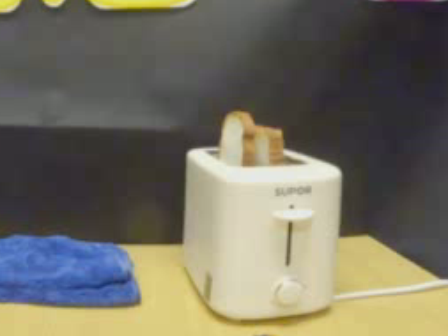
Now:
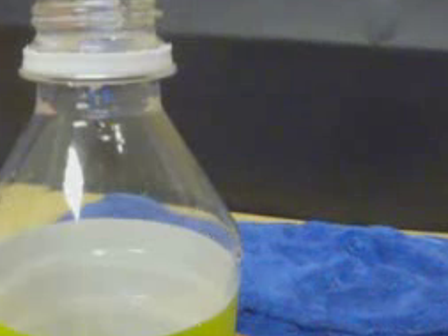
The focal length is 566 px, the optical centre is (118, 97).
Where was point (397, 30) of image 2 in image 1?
[59, 115]
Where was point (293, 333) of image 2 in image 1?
out of view
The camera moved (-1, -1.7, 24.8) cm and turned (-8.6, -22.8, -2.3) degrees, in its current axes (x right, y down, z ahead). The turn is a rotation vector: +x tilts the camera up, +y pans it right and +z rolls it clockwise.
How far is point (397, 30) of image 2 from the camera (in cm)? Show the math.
In image 1: (59, 115)
Lens distortion: too large to triangulate
Depth by eye ≈ 36.7 cm
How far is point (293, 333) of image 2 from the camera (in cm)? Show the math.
In image 1: out of view, so can't triangulate
Depth by eye ≈ 26.5 cm
